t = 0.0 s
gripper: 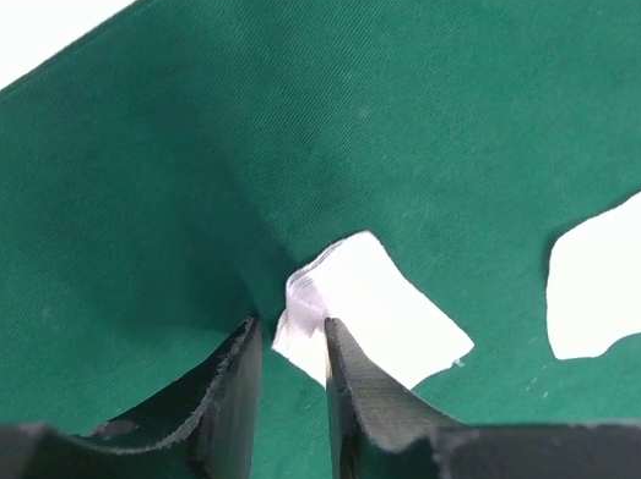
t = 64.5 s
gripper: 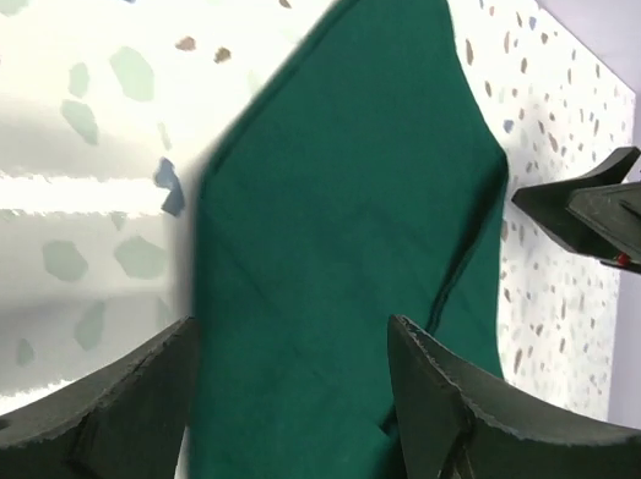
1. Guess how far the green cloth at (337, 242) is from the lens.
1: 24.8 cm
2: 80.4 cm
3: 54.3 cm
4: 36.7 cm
1
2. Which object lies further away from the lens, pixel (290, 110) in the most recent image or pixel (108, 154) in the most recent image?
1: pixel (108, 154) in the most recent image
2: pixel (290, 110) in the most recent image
2
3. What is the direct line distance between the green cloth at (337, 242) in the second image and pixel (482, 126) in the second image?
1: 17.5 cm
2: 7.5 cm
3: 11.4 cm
1
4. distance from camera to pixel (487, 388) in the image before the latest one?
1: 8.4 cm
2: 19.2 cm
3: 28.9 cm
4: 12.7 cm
2
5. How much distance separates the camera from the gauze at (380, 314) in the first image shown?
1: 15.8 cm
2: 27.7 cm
1
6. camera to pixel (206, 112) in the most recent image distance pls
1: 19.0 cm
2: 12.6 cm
1
